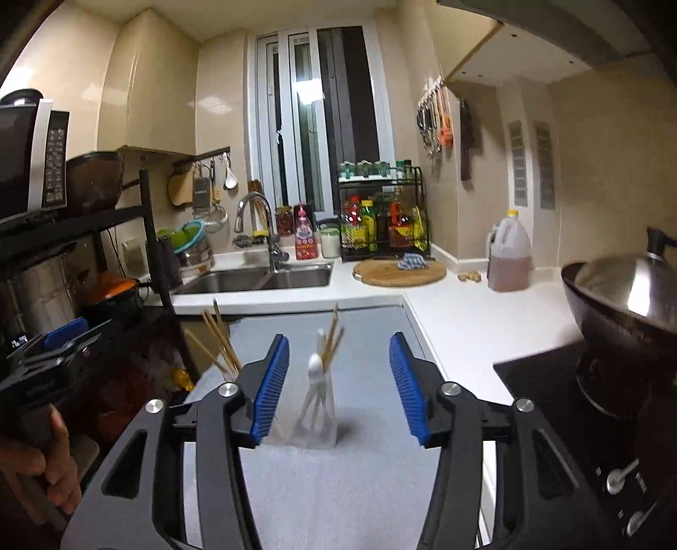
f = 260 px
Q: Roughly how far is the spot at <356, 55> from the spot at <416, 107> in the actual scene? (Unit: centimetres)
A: 51.6 cm or so.
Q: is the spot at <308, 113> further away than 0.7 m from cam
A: yes
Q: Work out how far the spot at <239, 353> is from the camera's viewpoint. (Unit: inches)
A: 23.9 in.
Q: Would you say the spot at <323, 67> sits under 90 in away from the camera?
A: yes
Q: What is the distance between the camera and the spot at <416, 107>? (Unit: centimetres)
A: Depth: 101.9 cm.
